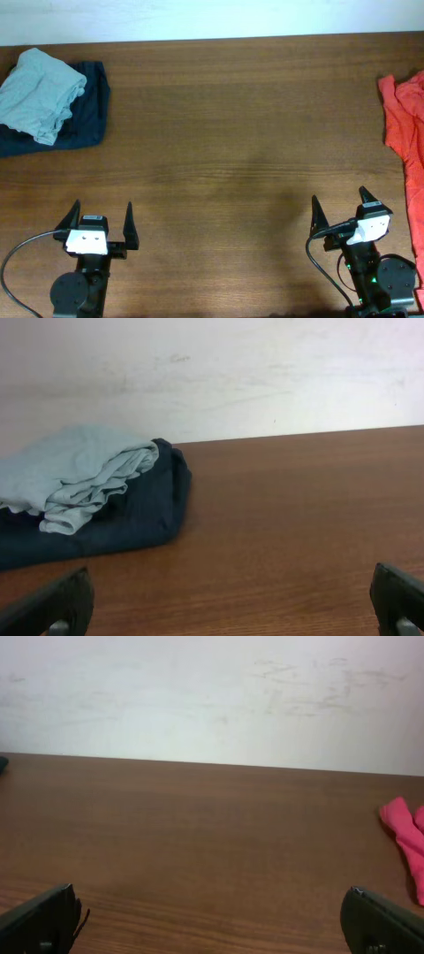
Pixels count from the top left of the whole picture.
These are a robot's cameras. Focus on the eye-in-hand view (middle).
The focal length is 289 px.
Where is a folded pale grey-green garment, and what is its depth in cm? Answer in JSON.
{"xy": [65, 473], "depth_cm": 33.5}
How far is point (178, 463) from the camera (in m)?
0.50
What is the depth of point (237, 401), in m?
0.58
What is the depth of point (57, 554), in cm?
32.0
